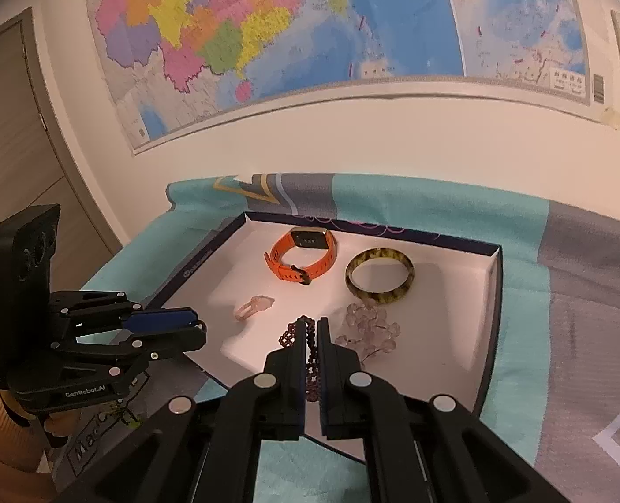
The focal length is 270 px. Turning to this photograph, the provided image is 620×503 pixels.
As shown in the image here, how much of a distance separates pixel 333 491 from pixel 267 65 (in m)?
0.419

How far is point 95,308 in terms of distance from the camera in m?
0.156

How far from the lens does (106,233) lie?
114.1 centimetres

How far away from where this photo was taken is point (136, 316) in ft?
0.549

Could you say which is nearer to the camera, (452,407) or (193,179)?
(452,407)

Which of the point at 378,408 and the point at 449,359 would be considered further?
the point at 449,359

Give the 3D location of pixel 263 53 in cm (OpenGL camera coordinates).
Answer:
(-5.7, 24.8, -26.7)

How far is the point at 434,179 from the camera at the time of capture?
0.266m

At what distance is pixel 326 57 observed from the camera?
239 mm

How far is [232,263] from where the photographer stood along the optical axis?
313 mm

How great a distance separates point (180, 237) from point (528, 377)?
0.479 m

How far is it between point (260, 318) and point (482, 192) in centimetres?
25.5

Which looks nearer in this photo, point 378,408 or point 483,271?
point 378,408

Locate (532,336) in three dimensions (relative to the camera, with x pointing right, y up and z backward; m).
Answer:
(0.171, -0.063, -0.146)

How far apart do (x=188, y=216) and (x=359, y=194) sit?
0.331 metres

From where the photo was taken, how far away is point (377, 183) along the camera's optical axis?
298mm

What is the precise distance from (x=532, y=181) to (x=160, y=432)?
0.327 metres

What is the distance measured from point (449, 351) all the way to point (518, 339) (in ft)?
0.195

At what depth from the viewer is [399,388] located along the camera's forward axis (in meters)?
0.157

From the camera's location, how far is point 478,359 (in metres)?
0.151

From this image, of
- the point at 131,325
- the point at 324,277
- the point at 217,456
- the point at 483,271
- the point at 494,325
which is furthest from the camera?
the point at 324,277

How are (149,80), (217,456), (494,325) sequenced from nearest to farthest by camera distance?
(217,456), (494,325), (149,80)

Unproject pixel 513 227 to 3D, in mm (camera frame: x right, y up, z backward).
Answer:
(209, 27, -221)
